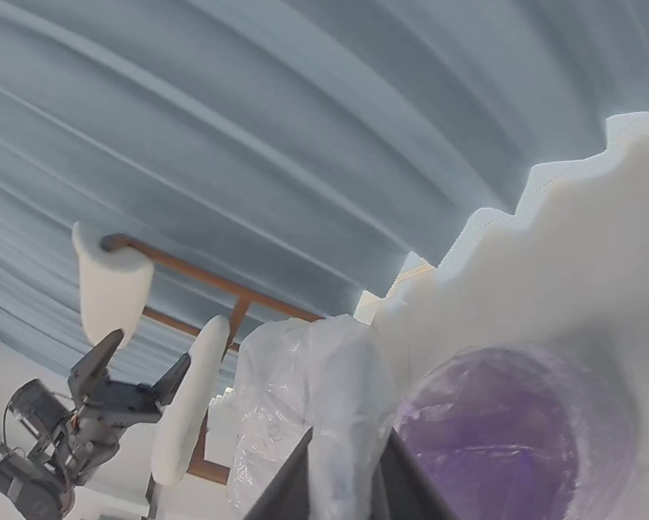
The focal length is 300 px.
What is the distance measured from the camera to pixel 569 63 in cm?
34.4

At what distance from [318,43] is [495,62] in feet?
0.955

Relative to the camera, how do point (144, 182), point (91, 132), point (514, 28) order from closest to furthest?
point (514, 28) < point (91, 132) < point (144, 182)

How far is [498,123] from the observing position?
1.683ft

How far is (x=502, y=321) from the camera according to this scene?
0.521 meters

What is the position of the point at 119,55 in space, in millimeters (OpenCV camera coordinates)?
(-365, -354, 415)

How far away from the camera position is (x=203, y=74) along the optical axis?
0.468 metres

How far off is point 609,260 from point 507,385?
0.323m

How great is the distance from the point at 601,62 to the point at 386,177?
0.477m

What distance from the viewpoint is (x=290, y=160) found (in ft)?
1.804

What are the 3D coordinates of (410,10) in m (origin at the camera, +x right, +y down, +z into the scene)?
(0.128, -0.404, 0.391)

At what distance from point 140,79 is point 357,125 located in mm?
411

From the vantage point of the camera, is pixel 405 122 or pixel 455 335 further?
pixel 455 335

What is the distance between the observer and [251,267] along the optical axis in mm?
829

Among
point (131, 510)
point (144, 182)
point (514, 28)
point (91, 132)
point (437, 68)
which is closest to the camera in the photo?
point (514, 28)

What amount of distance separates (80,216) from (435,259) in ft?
3.177

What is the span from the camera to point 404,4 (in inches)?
15.19

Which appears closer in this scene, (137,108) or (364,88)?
(364,88)

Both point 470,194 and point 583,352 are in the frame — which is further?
point 470,194

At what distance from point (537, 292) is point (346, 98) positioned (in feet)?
1.671

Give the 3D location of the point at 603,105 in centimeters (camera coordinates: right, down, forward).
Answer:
(52.9, -30.7, 39.8)

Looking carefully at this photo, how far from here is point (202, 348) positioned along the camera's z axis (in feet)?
1.896

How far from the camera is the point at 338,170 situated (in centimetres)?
57.7
